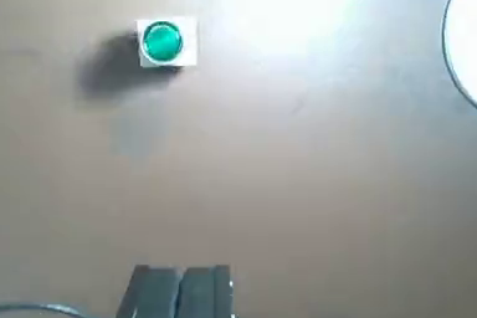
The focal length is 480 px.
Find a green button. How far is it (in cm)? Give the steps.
Pixel: (163, 41)
Endpoints: (162, 21), (162, 62)
Apparent size = 62 - 21 = 41 px
Actual size: about 2.3 cm
Depth = focal length * actual size / apparent size = 480 * 2.3 / 41 = 26.9 cm
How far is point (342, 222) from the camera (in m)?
0.378
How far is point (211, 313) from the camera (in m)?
0.114
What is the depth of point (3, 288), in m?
0.381
